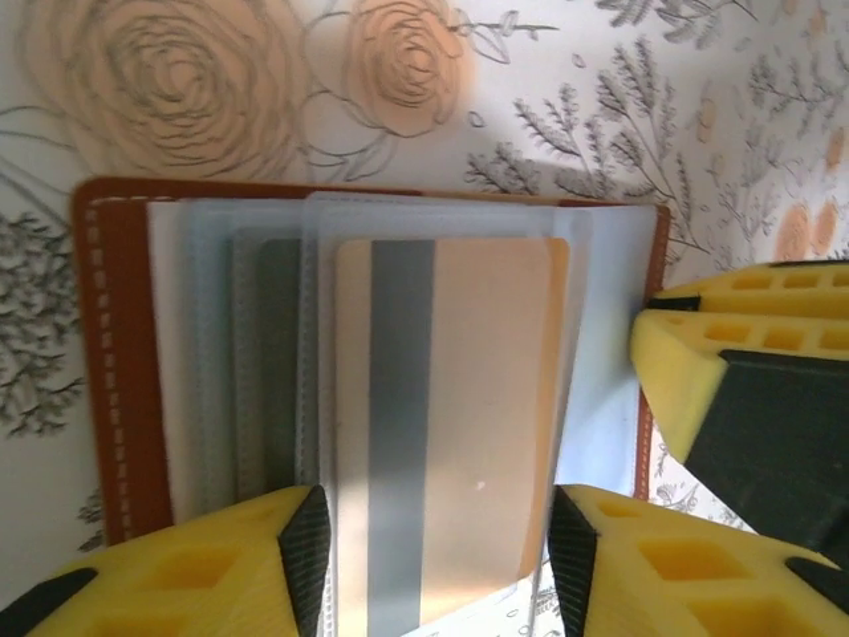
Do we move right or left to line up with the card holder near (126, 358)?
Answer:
left
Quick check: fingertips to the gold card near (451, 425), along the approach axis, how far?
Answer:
0.6 in
